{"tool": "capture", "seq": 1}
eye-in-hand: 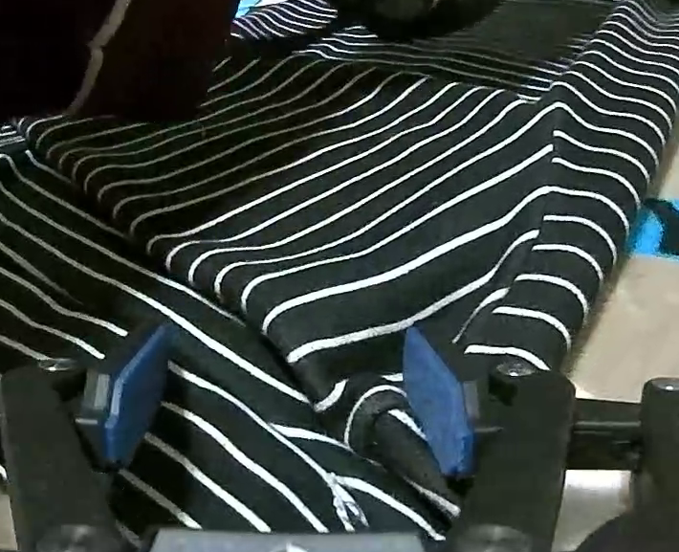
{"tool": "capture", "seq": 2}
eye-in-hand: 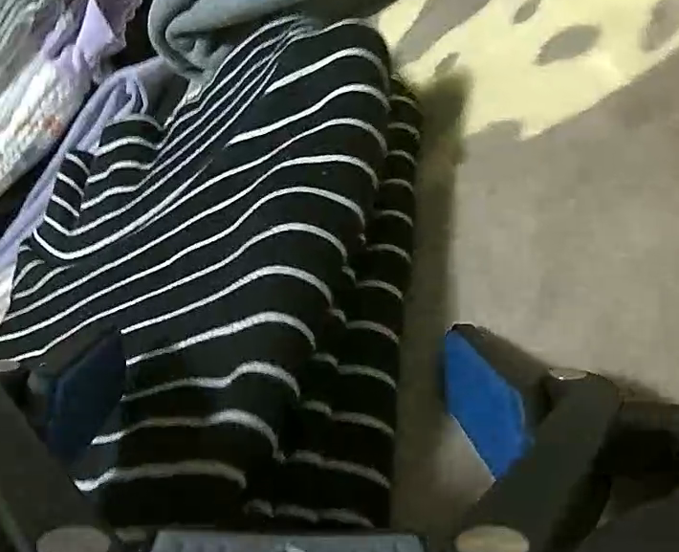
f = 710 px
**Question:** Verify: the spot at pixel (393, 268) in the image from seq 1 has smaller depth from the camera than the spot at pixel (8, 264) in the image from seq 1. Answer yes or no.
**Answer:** yes

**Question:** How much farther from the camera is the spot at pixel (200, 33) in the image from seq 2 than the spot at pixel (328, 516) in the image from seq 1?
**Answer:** 16.6 centimetres

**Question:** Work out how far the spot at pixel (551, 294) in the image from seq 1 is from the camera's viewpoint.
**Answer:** 15.6 centimetres

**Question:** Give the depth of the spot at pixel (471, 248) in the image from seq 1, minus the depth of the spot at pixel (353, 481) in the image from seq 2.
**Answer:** 4.6 centimetres

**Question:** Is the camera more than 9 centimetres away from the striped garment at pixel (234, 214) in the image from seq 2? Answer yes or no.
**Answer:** yes

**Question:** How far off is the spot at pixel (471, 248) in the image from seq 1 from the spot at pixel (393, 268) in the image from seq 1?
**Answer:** 2.1 centimetres

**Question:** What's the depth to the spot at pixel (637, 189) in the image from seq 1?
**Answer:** 18.7 centimetres

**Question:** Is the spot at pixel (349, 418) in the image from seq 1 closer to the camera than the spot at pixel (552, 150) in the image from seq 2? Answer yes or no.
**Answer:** yes

